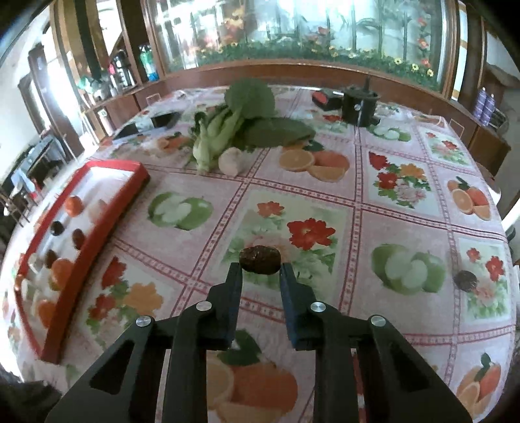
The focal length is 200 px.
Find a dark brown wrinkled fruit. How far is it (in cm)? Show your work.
Pixel: (260, 259)
Edges: (258, 273), (261, 245)
Apparent size = sqrt((261 - 258)^2 + (273 - 245)^2) = 28 px
True size: about 1.9 cm
Distance from the camera = focal length * true size / apparent size = 200 * 1.9 / 28 = 13.6 cm
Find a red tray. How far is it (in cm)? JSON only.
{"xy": [120, 207], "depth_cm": 19.7}
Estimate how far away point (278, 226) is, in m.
0.180
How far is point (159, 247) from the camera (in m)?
0.178
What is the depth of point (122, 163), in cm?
23.8
